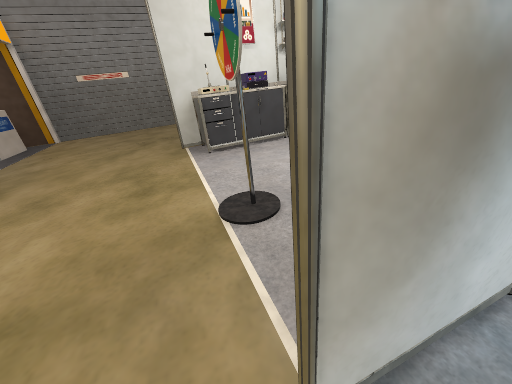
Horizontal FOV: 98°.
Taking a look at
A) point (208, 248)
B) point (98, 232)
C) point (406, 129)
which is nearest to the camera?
point (406, 129)

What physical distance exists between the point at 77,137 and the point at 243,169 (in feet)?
21.718

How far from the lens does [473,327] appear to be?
0.839 m

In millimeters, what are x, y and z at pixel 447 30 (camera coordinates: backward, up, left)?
(-303, 222, -263)

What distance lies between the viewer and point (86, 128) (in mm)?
6593

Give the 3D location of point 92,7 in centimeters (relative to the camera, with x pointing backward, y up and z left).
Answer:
(-570.8, 477.0, 422.7)

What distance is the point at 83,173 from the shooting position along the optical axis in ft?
10.736

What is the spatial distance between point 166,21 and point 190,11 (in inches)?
15.70

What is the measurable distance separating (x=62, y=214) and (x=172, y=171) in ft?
3.947

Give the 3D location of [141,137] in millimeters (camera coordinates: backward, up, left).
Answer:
(-5689, 1404, 2950)

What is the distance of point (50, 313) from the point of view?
1.099 meters

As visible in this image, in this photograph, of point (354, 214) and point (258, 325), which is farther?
point (258, 325)

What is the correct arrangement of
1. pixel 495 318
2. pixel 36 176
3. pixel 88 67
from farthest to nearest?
pixel 88 67 > pixel 36 176 > pixel 495 318

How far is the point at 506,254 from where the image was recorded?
0.749m

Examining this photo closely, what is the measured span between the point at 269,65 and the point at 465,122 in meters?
4.298

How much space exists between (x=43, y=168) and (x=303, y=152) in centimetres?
514.3

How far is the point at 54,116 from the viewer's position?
6.222 meters

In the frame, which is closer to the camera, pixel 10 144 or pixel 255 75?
pixel 255 75

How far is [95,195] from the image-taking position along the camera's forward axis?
8.012 ft

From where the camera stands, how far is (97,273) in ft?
4.335

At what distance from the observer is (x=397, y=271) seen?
50.6cm

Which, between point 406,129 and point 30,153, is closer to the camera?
point 406,129

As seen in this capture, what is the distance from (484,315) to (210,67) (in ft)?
13.802
